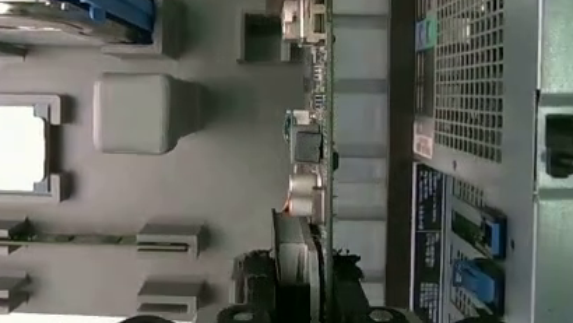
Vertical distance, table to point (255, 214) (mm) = 0
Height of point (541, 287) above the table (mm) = 155
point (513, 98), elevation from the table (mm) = 138
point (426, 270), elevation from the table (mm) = 0
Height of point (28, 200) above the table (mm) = 21
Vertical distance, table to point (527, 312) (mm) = 152
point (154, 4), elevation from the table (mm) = 39
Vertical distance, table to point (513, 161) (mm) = 140
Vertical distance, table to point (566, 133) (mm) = 154
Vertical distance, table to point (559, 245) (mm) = 155
